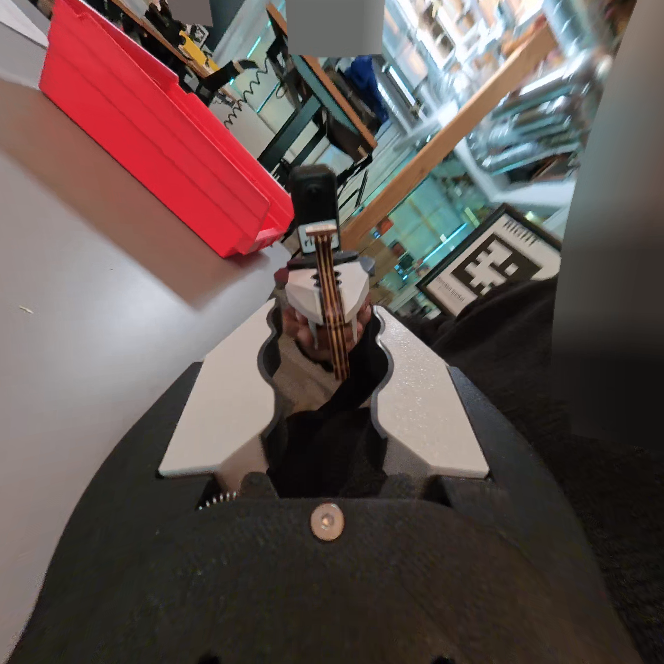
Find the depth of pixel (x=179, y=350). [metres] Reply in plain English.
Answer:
The z-distance from the camera to pixel (x=179, y=350) is 0.22 meters.
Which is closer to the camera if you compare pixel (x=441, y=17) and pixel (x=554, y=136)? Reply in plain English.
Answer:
Measured from the camera, the closer of pixel (x=441, y=17) and pixel (x=554, y=136) is pixel (x=554, y=136).
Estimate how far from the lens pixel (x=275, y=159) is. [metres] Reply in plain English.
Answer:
Pixel (x=275, y=159) lies at roughly 1.58 meters from the camera.
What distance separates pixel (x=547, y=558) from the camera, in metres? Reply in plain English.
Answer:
From the lens, pixel (x=547, y=558) is about 0.05 meters away.
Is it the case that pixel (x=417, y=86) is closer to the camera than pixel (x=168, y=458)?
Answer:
no
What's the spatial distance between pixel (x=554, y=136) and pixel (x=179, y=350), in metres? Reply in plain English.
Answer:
The direct distance between pixel (x=554, y=136) and pixel (x=179, y=350) works out to 3.76 meters.
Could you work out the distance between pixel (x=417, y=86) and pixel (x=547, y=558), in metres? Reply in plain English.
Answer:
As the crow flies, pixel (x=417, y=86) to pixel (x=547, y=558) is 5.57 meters.
